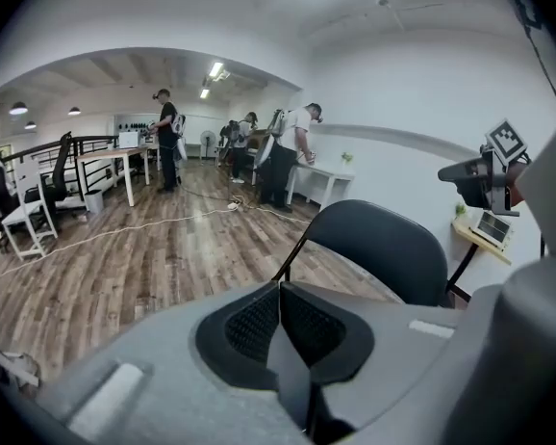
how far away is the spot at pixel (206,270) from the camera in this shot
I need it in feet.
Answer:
Roughly 3.3 feet from the viewpoint.
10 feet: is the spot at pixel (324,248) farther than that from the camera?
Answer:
nope
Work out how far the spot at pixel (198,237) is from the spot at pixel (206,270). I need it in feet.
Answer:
It's about 1.5 feet.
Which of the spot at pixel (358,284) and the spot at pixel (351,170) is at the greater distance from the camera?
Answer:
I'd go with the spot at pixel (351,170).
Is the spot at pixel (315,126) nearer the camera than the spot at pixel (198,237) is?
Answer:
nope
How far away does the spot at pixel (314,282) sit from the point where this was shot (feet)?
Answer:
I'd say 3.6 feet.
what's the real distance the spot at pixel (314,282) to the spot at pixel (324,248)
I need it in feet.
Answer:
Somewhere around 1.7 feet.
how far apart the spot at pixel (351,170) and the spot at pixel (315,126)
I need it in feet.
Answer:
The distance is about 3.7 feet.
